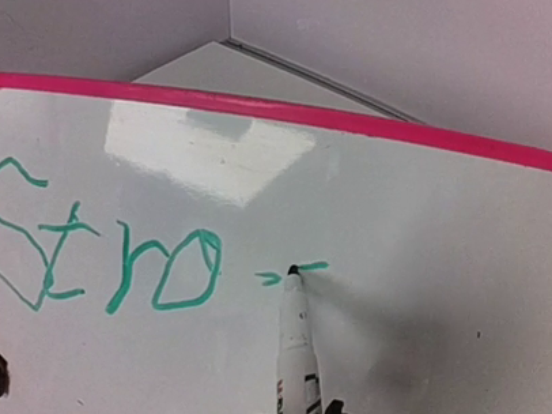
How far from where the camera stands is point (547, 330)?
12.6 centimetres

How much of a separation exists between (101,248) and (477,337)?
124mm

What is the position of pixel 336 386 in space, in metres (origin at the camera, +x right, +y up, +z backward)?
(0.019, -0.057, -0.142)

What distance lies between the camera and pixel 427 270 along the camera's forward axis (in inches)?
5.12

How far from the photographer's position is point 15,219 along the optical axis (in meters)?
0.15

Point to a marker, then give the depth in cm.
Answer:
(295, 349), 10.6 cm

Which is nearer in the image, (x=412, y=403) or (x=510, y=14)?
(x=412, y=403)

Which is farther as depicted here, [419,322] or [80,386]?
[80,386]

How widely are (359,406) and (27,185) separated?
0.444 feet

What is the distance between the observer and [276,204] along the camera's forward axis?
0.443 ft

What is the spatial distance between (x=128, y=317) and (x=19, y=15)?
0.52m

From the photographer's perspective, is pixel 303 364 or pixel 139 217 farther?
pixel 139 217

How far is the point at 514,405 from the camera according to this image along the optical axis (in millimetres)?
131

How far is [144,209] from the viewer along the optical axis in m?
0.14

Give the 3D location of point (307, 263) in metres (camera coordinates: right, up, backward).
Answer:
(0.009, -0.017, -0.136)

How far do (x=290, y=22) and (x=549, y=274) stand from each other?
0.64 m

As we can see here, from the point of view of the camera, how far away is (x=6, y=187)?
0.15 m

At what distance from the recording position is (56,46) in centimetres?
56.0
